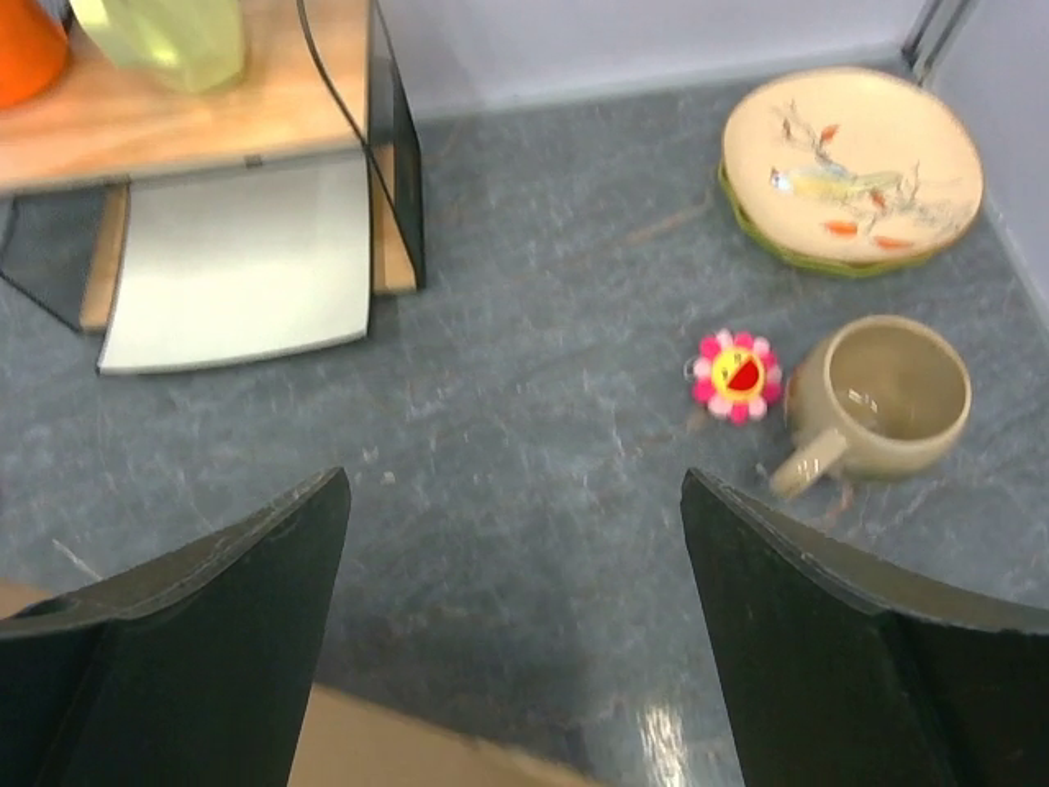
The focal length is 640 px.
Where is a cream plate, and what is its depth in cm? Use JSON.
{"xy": [854, 168], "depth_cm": 52.9}
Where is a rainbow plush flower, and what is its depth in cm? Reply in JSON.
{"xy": [738, 373], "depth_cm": 46.2}
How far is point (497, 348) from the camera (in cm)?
50.8
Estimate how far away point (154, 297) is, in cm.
51.4
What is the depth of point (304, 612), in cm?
12.0
